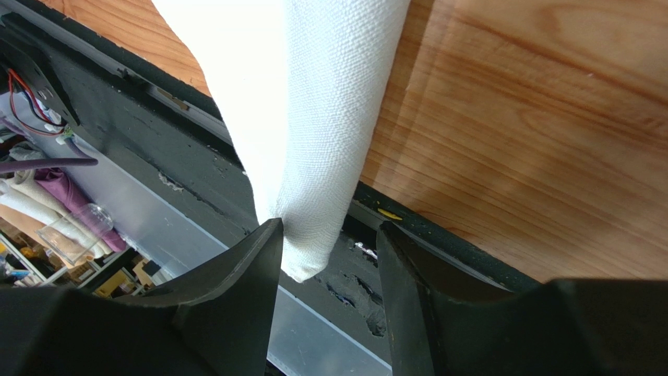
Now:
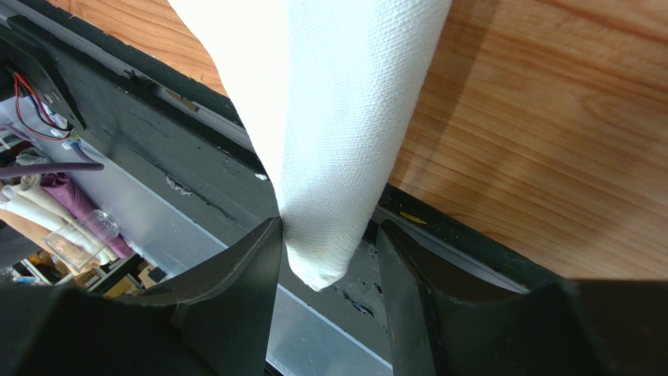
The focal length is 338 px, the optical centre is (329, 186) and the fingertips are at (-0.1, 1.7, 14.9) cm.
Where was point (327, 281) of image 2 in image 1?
[309, 273]
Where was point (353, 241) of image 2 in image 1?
[331, 236]
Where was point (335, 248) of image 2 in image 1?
[314, 242]
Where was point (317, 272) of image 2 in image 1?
[298, 264]
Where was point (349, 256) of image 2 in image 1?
[329, 249]
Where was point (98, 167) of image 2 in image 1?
[92, 162]
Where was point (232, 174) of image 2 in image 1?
[221, 171]
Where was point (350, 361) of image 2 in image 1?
[337, 351]
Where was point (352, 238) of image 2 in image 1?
[329, 233]
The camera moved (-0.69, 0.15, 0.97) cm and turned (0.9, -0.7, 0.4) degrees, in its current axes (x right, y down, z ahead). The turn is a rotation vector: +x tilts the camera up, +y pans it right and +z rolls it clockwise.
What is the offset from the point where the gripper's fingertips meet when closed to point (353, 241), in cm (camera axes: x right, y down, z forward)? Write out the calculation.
Same point in image 1: (331, 236)
Lens distortion: small
Without the rotation = (331, 236) rotated by (-0.9, 0.7, -0.4) degrees = (336, 241)
Parallax in x = 336 - 353 = -17 px
Pixels from centre = 336 - 329 = 7 px
Depth = (focal length × move right - pixels from centre × move ahead) / parallax = (338 × (-0.69) - 7 × 0.97) / (-17) = (-233.22 - 6.79) / (-17) = -240.01 / (-17) = 14.1 cm
Right of the camera = (x - centre x) × depth / focal length = (353 - 329) × 14.1 / 338 = 1.0 cm
Down from the camera = (y - centre y) × depth / focal length = (241 - 186) × 14.1 / 338 = 2.3 cm
From the fingertips = (right, down, depth) - fingertips = (1.0, 2.3, 14.1) - (-0.1, 1.7, 14.9) = (1.1, 0.6, -0.8) cm
Between the fingers? yes
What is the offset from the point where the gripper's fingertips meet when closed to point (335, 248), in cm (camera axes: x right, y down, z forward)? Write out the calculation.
Same point in image 1: (314, 242)
Lens distortion: small
Without the rotation = (314, 242) rotated by (-0.9, 0.7, -0.4) degrees = (319, 248)
Parallax in x = 319 - 335 = -16 px
Pixels from centre = 319 - 329 = -10 px
Depth = (focal length × move right - pixels from centre × move ahead) / parallax = (338 × (-0.69) - (-10) × 0.97) / (-16) = (-233.22 - (-9.7)) / (-16) = -223.52 / (-16) = 14.0 cm
Right of the camera = (x - centre x) × depth / focal length = (335 - 329) × 14.0 / 338 = 0.2 cm
Down from the camera = (y - centre y) × depth / focal length = (248 - 186) × 14.0 / 338 = 2.6 cm
From the fingertips = (right, down, depth) - fingertips = (0.2, 2.6, 14.0) - (-0.1, 1.7, 14.9) = (0.3, 0.9, -0.9) cm
Between the fingers? yes
